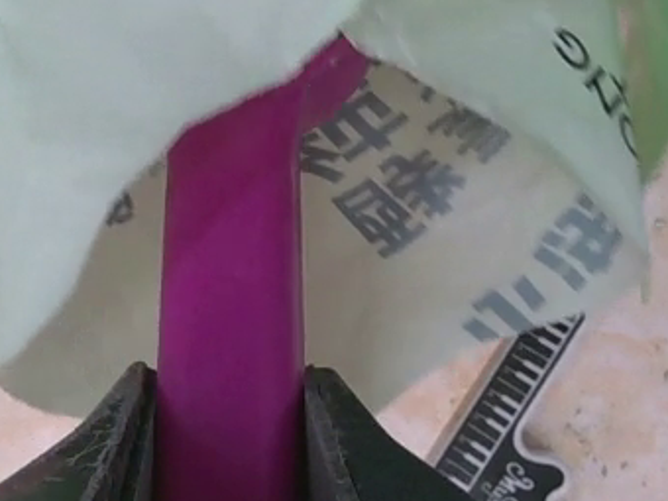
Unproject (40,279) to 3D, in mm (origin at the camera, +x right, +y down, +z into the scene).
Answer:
(-45, 5, 126)

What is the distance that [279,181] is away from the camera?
0.448 ft

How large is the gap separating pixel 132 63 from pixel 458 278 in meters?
0.08

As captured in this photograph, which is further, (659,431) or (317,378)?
(659,431)

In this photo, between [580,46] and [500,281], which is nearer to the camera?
[580,46]

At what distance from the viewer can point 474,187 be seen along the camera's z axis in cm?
16.4

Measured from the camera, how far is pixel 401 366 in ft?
0.57

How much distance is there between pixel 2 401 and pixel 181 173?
0.22 meters

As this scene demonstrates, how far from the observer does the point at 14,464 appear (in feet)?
1.04

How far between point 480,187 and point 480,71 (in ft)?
0.13

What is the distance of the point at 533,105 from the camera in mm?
133

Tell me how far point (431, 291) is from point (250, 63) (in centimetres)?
7.2

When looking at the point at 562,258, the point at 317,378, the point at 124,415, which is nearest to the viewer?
the point at 124,415

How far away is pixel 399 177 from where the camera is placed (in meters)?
0.17

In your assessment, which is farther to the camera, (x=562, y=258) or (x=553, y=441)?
(x=553, y=441)

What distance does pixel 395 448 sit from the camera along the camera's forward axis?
105mm

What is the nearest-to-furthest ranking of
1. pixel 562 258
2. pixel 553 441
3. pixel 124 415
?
pixel 124 415, pixel 562 258, pixel 553 441

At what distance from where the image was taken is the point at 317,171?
0.17m

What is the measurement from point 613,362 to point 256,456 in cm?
23.8

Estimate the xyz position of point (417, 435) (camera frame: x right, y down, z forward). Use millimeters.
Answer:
(31, 69, 322)

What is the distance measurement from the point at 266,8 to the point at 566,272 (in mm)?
81

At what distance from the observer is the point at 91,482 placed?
8.9cm

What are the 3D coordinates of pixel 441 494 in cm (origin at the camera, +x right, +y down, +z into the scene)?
(1.1, 2.6, 9.0)
